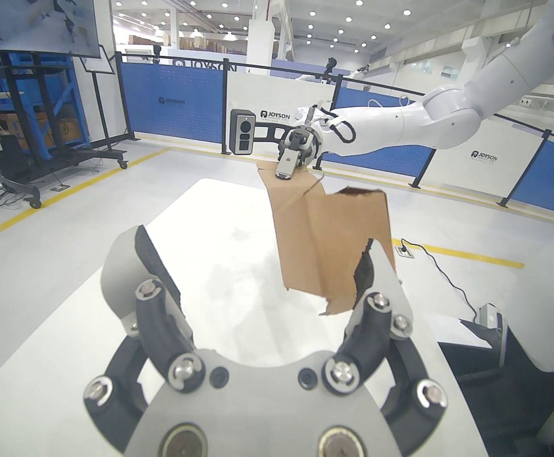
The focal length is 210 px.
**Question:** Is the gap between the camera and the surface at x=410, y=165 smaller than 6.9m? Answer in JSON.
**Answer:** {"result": true}

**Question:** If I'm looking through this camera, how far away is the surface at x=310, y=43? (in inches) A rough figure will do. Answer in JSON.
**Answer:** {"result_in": 189}

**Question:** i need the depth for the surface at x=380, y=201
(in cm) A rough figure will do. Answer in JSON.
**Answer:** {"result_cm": 17}

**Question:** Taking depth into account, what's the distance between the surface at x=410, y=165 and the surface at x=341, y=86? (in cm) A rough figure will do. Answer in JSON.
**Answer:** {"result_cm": 149}

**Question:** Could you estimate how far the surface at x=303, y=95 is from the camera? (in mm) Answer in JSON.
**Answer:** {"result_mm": 2558}

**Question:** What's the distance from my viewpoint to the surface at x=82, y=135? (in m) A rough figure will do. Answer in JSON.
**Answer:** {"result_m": 2.36}

